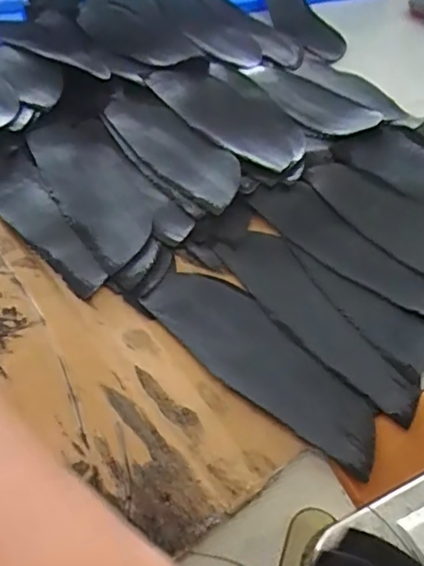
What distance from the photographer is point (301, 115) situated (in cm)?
39.8

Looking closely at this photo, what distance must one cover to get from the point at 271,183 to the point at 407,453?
175 millimetres

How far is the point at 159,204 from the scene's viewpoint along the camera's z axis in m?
0.33

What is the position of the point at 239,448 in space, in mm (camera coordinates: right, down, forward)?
(11, 68, 230)

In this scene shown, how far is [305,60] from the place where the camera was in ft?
1.54

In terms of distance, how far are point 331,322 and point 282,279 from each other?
0.04m

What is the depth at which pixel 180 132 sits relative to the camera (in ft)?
1.23

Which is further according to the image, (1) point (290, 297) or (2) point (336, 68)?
(2) point (336, 68)

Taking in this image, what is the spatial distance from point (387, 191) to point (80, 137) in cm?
19.8

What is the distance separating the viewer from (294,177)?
342mm

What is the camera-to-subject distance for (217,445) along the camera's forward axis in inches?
9.15

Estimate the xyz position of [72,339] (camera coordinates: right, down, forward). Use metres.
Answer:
(-0.066, 0.027, 0.268)

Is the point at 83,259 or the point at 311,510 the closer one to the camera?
the point at 311,510

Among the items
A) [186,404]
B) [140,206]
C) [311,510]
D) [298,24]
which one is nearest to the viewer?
[311,510]

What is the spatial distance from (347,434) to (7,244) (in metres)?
0.20

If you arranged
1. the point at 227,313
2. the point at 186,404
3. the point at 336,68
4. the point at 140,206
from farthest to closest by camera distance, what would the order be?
the point at 336,68 > the point at 140,206 > the point at 227,313 > the point at 186,404

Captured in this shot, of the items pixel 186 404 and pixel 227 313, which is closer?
pixel 186 404

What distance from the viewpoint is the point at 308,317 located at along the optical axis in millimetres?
281

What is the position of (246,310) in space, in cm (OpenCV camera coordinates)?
(1.7, 1.4, 28.4)

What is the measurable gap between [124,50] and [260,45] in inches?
4.72

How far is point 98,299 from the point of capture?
0.29 metres

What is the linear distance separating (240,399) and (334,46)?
37.9 centimetres

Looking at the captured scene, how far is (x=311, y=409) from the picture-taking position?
0.24 metres
